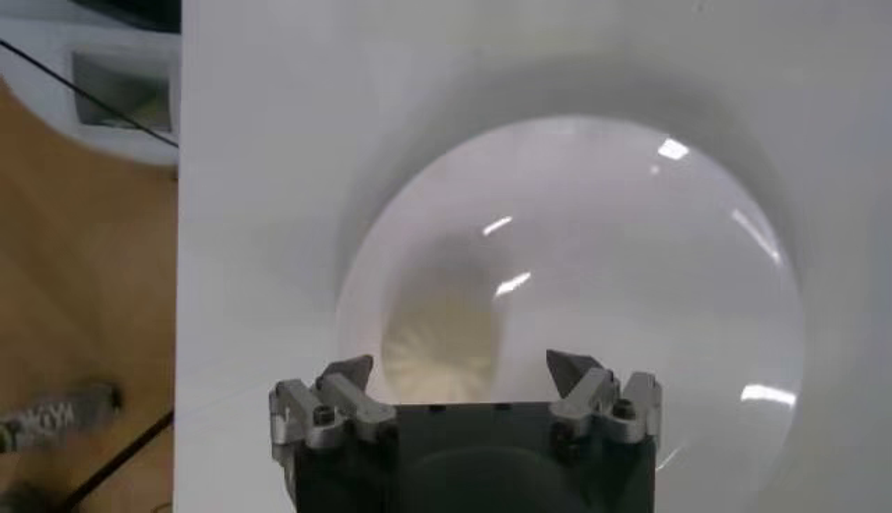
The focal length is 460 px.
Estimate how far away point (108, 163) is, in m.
1.030
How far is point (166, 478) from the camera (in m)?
1.110
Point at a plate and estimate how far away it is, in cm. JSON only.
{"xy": [671, 279], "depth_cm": 32.3}
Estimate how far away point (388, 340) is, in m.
0.318
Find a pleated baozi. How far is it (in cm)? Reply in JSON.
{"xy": [439, 349], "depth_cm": 32.1}
